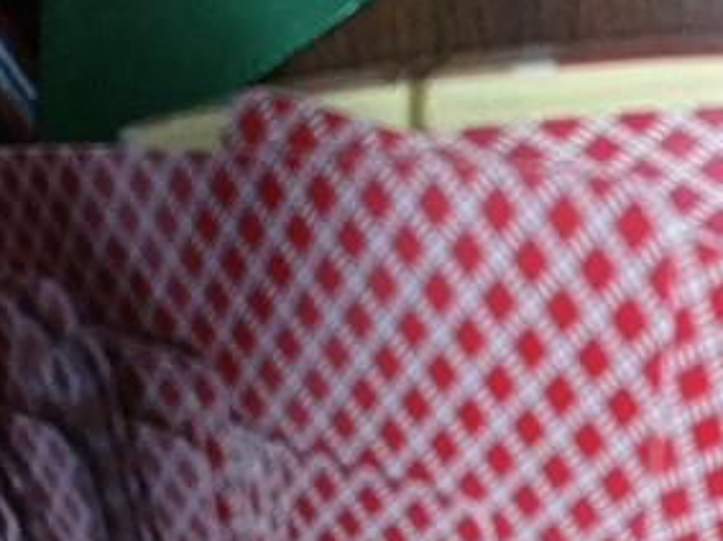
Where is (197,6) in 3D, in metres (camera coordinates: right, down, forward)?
(-0.015, -0.024, 0.075)

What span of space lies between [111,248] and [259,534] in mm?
25

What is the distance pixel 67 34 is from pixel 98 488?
0.140ft

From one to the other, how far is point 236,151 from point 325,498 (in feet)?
0.084

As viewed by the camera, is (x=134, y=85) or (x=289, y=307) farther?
(x=134, y=85)

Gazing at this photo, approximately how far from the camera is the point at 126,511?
6.8 cm

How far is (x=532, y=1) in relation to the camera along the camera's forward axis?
0.071 m

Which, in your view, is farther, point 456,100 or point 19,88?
point 19,88

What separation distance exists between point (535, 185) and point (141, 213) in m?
0.028

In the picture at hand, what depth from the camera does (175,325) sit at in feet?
0.207

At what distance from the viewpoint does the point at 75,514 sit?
0.227ft

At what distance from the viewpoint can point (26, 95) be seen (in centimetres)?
8.1

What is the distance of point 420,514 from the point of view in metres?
0.058

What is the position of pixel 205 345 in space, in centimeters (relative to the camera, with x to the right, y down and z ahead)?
(-1.1, 0.5, 6.2)

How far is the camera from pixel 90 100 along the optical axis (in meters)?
0.080

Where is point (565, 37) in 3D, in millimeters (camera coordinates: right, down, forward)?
(17, -21, 72)

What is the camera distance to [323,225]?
0.056 m

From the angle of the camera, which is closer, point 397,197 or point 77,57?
point 397,197

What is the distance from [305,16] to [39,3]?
0.027 meters

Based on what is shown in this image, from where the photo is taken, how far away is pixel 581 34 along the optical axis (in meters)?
0.072

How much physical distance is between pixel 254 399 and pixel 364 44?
3.4 centimetres
